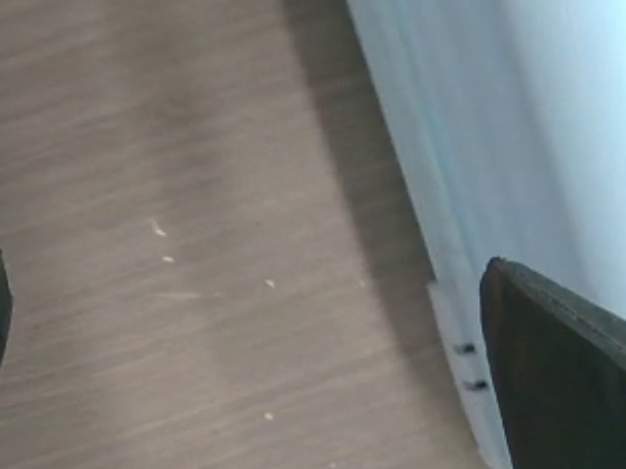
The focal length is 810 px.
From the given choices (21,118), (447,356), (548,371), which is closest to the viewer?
(548,371)

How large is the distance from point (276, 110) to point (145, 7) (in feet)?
0.283

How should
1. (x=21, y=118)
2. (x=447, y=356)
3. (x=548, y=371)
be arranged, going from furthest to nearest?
(x=447, y=356), (x=21, y=118), (x=548, y=371)

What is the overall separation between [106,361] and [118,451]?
0.051 m

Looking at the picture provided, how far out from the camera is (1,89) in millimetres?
399

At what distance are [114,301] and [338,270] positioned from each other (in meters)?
0.121

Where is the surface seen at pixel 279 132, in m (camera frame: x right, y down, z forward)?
(-0.018, -0.054, 0.423)

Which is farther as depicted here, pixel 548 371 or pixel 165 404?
pixel 165 404

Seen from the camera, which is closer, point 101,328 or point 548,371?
point 548,371

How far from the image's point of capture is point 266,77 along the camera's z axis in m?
0.418

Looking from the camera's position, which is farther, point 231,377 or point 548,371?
point 231,377

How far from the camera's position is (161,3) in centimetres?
40.4

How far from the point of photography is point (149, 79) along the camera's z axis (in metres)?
0.409

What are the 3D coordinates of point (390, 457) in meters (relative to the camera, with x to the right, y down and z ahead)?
(0.042, 0.123, 0.460)

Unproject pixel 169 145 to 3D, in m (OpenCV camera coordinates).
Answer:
(-0.075, -0.047, 0.416)

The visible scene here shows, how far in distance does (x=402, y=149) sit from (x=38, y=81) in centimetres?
19.0

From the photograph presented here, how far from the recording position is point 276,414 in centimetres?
44.7

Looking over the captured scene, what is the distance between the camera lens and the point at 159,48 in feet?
1.336

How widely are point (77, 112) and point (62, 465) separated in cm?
19.0

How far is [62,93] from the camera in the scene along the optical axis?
1.325 feet

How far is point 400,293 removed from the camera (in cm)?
44.6

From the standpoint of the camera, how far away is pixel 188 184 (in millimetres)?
420

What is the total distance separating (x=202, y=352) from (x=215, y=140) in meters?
0.114
